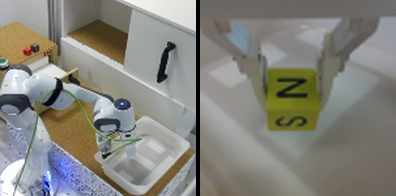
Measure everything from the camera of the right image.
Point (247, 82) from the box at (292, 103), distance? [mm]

129 millimetres

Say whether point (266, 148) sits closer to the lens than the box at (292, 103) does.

no

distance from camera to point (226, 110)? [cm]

26.2 centimetres

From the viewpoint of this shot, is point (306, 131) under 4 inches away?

no

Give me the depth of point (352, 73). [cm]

28.5 centimetres

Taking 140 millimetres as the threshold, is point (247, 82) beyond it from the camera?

yes

